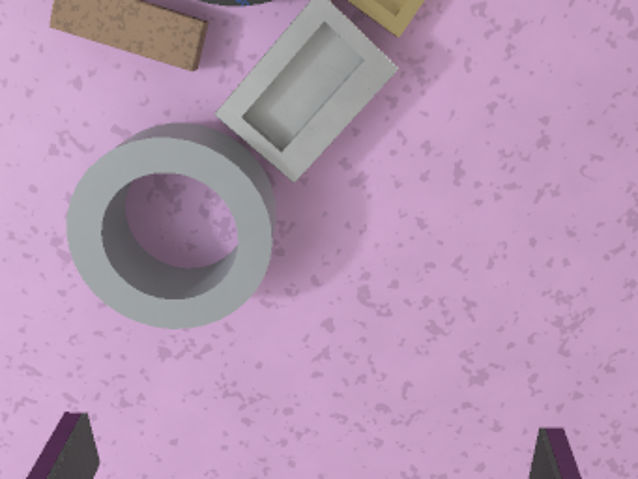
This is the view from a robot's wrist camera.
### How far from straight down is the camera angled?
20 deg

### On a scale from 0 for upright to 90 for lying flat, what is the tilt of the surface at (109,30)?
90 deg

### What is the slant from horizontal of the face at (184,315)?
0 deg

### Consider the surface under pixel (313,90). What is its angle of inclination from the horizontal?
0 deg

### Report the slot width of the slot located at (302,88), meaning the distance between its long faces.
3.0 centimeters

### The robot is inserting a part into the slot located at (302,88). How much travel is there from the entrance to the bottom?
1.2 centimeters

